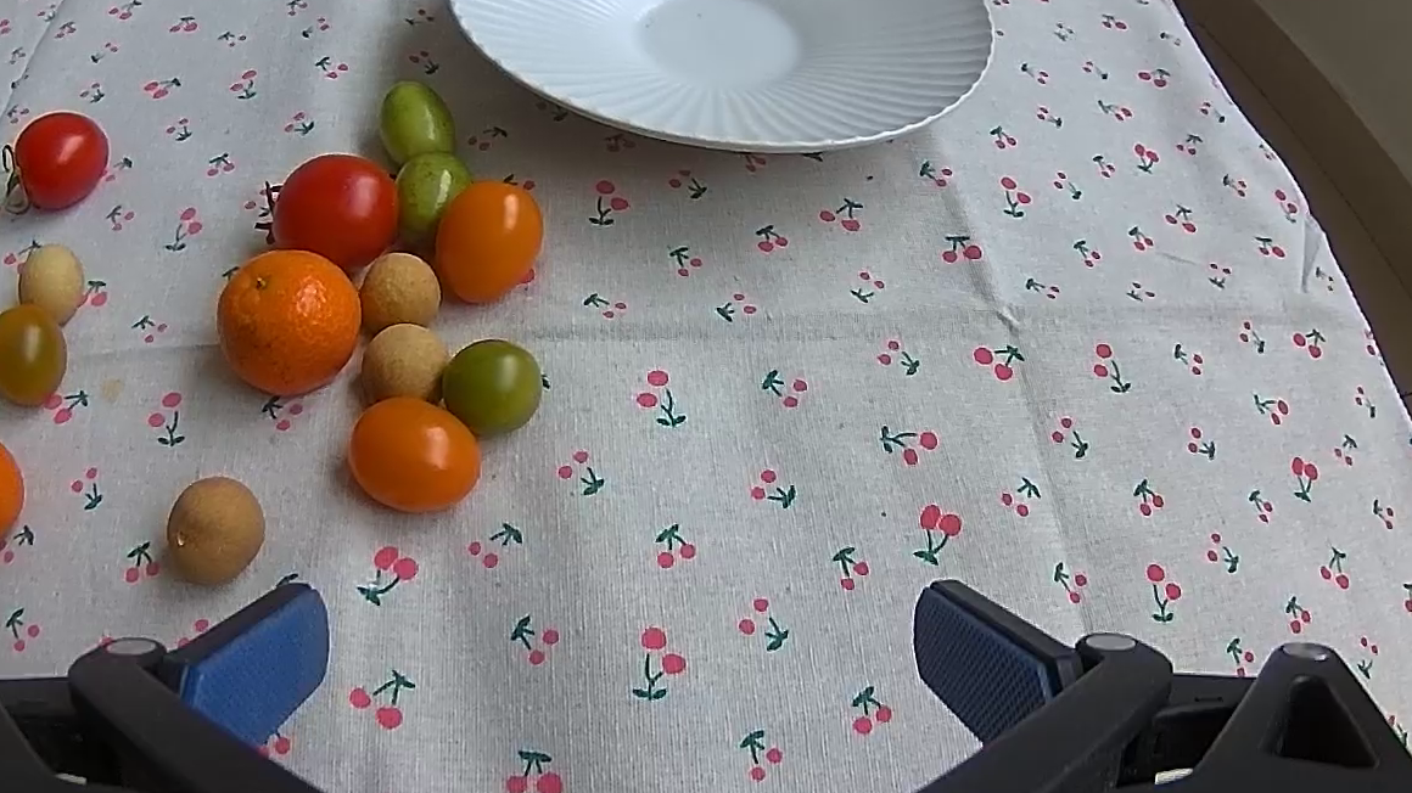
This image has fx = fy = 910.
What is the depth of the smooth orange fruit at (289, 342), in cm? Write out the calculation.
Actual span ≈ 4.1 cm
Edge pixels: (289, 249), (289, 394)
Span in pixels = 394 − 249 = 145 px
Depth = focal length × actual span / span in pixels = 910 × 4.1 / 145 = 25.7 cm
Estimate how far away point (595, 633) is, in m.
0.226
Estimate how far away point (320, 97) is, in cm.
32.8
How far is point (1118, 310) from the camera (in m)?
0.286
